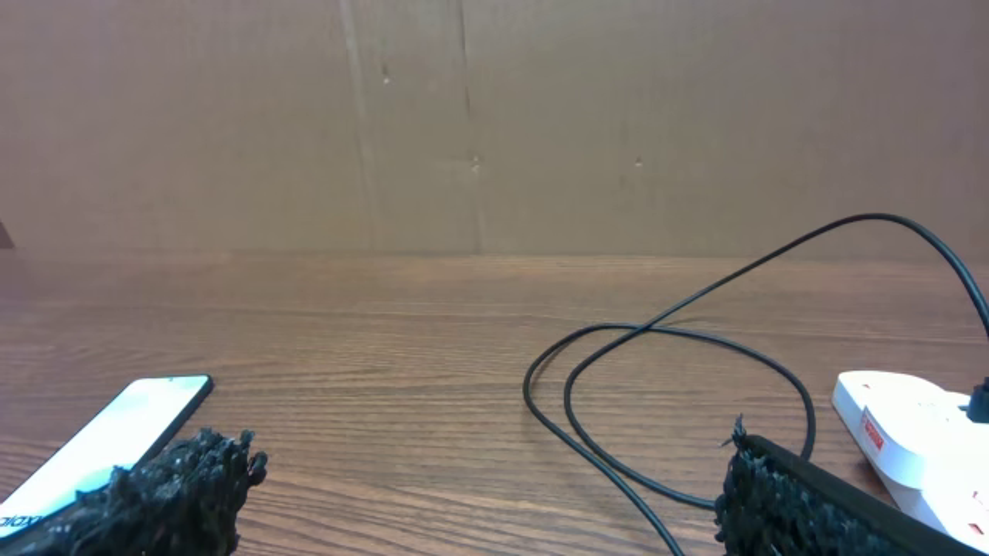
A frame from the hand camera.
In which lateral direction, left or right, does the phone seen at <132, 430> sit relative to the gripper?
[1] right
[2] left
2
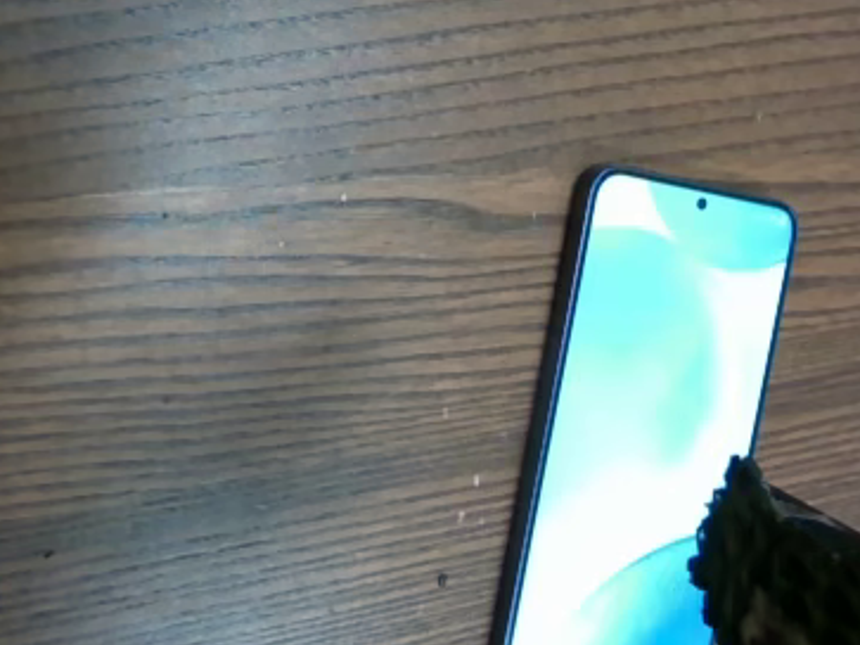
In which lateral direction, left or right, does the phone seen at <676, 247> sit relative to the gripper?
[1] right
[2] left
1
